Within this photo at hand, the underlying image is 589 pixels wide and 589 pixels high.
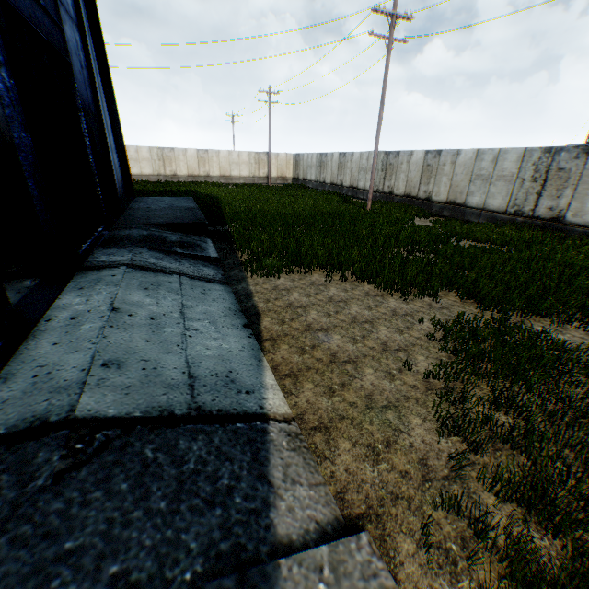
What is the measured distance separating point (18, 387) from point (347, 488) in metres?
3.41

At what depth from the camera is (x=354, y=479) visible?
2.92 meters

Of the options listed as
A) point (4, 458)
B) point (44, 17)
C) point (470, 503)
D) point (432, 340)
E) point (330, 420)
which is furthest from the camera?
point (44, 17)

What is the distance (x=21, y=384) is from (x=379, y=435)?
386 centimetres

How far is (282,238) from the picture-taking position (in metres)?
10.4

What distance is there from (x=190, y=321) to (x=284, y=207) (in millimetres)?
14031

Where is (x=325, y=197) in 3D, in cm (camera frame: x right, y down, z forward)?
(244, -769, 2331)

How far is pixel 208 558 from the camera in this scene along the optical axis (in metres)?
2.01

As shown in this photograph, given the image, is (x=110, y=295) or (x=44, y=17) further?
(x=44, y=17)

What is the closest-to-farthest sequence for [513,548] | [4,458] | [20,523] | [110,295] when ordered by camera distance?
[20,523] → [4,458] → [513,548] → [110,295]

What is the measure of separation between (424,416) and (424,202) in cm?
1834

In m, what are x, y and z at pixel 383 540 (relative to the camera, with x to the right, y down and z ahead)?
(0.74, 2.05, 2.45)

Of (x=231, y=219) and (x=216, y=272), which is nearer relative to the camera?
(x=216, y=272)

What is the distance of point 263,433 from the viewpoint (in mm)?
3201

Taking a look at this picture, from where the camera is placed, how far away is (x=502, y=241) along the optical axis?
475 inches

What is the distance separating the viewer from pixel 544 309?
6.21 meters

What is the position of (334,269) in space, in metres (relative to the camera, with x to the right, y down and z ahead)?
(1.13, -0.71, 8.28)

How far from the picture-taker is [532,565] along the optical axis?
211cm

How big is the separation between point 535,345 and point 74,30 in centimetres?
1521

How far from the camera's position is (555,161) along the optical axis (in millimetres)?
12383

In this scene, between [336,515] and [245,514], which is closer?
[245,514]

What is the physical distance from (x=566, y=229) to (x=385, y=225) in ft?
24.4

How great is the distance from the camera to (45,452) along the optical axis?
234cm
